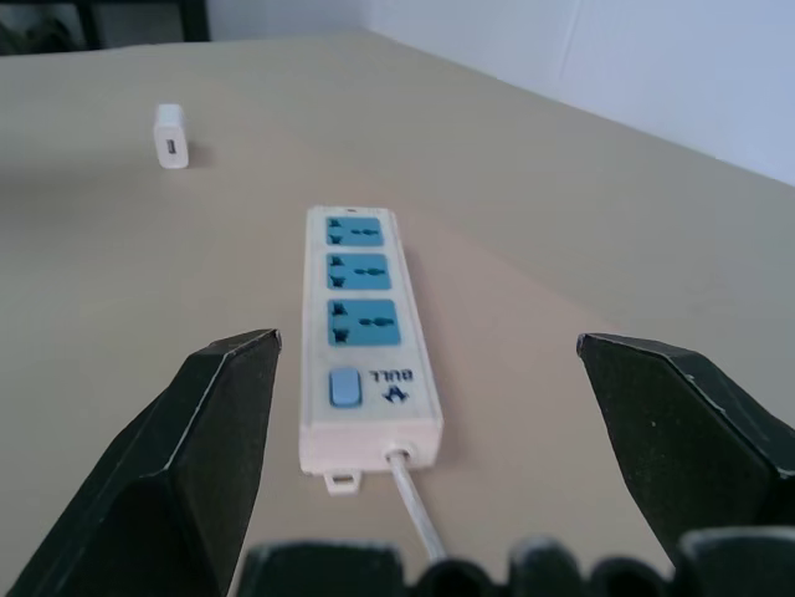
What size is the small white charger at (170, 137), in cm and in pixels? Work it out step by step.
Actual size ≈ 5.4 cm
Endpoints: (165, 105), (175, 169)
Size in pixels = √((175 − 165)² + (169 − 105)²) = 65 px
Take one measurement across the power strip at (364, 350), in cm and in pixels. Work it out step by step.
Actual size ≈ 5.5 cm
Endpoints: (303, 349), (426, 352)
Size in pixels = √((426 − 303)² + (352 − 349)²) = 123 px
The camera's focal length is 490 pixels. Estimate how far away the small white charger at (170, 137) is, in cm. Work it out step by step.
Depth = focal length × actual size / size in pixels = 490 × 5.4 / 65 = 40.7 cm
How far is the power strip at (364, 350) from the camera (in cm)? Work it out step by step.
Depth = focal length × actual size / size in pixels = 490 × 5.5 / 123 = 21.9 cm
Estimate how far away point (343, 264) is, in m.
0.271
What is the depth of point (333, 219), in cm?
30.5
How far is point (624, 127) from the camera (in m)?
0.668
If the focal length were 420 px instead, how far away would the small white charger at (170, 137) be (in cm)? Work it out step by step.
Depth = focal length × actual size / size in pixels = 420 × 5.4 / 65 = 34.9 cm
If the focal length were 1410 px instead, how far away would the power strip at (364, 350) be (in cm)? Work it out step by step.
Depth = focal length × actual size / size in pixels = 1410 × 5.5 / 123 = 63.0 cm
